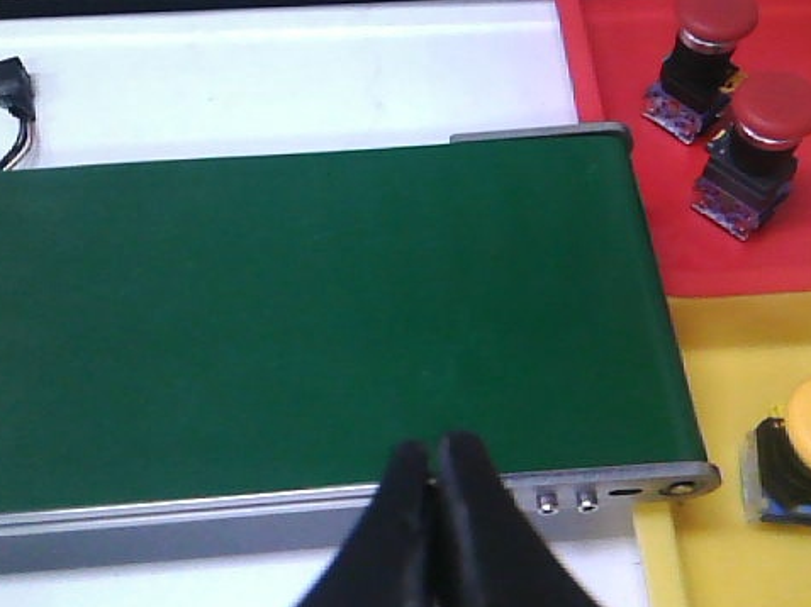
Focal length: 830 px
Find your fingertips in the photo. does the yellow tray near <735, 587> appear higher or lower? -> lower
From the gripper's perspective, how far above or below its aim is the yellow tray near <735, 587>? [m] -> 0.156 m down
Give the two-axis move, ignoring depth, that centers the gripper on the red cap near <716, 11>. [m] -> 0.127 m to the right and 0.049 m up
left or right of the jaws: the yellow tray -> right
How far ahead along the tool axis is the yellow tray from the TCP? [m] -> 0.165 m
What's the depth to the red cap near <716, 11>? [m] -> 0.389 m
